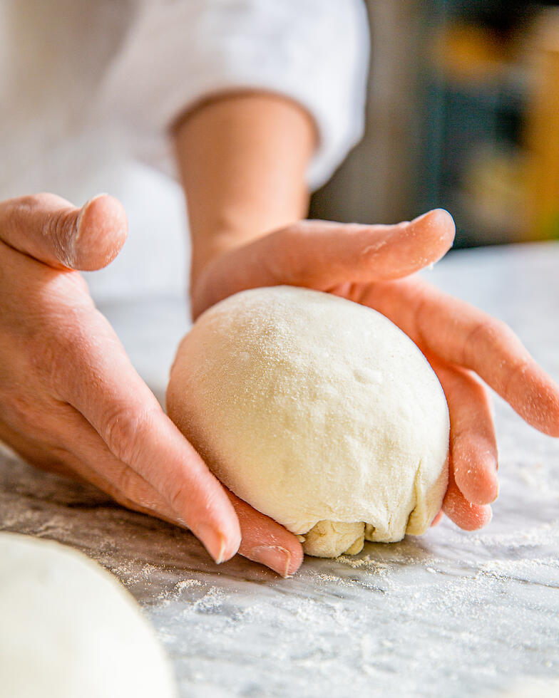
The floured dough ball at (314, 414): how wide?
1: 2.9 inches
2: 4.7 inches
2
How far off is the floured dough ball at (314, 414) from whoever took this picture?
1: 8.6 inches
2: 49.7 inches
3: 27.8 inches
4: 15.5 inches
4
